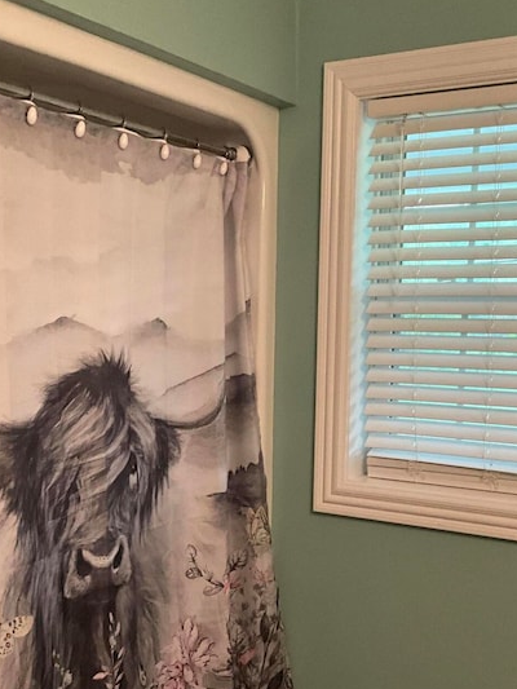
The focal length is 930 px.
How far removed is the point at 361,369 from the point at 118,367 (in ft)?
2.13

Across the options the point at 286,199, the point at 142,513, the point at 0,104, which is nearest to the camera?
the point at 0,104

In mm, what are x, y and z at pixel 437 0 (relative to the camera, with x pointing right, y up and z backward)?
(400, 765, -2110)

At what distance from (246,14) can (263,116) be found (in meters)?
0.25

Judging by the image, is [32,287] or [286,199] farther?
[286,199]

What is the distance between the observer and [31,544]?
1.72 meters

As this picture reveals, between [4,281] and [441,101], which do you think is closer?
[4,281]

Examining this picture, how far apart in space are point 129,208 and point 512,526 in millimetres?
1068

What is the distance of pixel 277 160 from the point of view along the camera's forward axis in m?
2.35

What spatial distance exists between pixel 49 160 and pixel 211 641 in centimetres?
112

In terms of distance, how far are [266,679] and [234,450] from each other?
0.57 metres

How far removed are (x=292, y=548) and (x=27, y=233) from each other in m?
1.08

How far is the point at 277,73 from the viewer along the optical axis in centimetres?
224

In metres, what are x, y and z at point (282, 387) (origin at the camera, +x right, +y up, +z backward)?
(0.06, -0.11, -2.36)

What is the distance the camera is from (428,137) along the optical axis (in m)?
2.17

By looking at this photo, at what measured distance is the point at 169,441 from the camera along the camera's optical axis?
2.05 m

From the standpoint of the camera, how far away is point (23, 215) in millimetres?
1709

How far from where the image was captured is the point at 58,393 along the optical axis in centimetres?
178

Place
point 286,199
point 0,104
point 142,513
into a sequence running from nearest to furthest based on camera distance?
1. point 0,104
2. point 142,513
3. point 286,199

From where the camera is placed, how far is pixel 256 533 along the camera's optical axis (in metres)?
2.25

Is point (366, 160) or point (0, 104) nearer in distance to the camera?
point (0, 104)

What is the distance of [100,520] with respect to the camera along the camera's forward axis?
1.87m

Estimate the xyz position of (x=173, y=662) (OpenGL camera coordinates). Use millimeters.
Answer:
(-187, -703, -2030)
